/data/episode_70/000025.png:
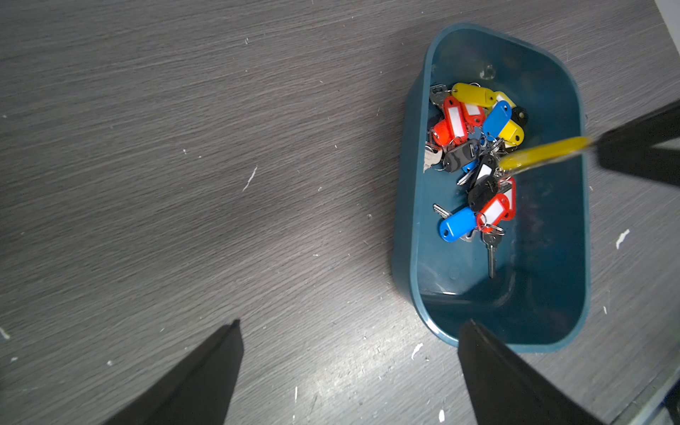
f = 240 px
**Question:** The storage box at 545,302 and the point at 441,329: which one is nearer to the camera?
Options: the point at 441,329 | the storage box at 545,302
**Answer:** the point at 441,329

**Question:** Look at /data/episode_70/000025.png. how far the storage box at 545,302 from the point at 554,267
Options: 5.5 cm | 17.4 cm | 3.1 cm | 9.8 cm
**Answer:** 3.1 cm

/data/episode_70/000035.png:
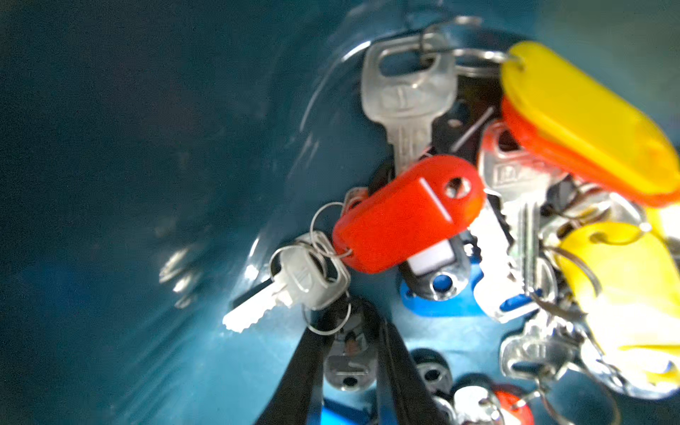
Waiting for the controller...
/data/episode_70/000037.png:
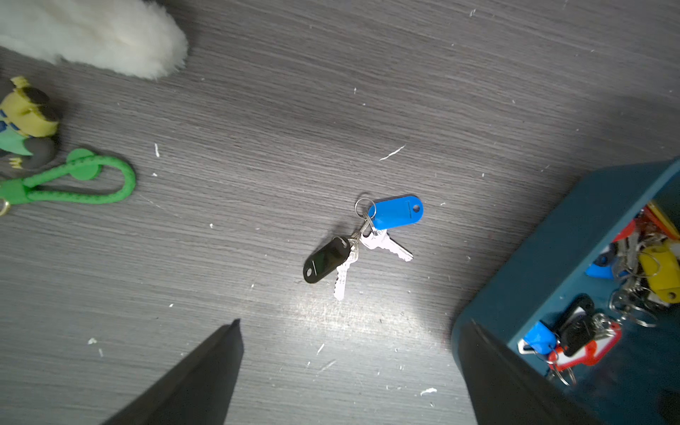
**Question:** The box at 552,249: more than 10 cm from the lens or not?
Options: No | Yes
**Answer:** Yes

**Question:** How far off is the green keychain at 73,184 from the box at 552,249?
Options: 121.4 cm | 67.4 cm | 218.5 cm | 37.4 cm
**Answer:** 37.4 cm

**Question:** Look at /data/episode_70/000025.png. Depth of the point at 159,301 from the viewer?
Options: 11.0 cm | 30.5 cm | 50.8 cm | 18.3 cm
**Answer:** 18.3 cm

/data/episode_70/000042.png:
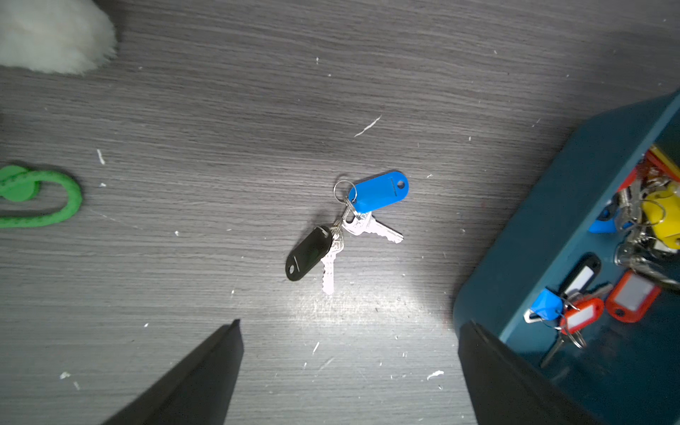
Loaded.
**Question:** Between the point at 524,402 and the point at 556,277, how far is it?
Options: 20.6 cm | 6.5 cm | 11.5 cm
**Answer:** 20.6 cm

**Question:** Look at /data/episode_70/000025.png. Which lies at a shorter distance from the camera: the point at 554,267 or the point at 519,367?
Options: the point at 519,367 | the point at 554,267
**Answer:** the point at 519,367

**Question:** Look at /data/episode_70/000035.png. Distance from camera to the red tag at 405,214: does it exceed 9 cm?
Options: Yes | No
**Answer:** No

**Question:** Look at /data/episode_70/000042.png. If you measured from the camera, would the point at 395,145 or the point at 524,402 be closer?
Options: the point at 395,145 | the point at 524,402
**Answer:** the point at 524,402

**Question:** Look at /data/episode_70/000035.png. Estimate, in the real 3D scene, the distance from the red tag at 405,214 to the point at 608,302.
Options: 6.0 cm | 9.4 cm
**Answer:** 6.0 cm

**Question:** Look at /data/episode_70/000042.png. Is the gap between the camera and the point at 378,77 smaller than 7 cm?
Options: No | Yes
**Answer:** No

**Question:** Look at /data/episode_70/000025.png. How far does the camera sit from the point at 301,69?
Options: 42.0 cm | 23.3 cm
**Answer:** 23.3 cm

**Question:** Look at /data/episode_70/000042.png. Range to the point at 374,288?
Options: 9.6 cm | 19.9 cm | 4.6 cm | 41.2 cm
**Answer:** 19.9 cm

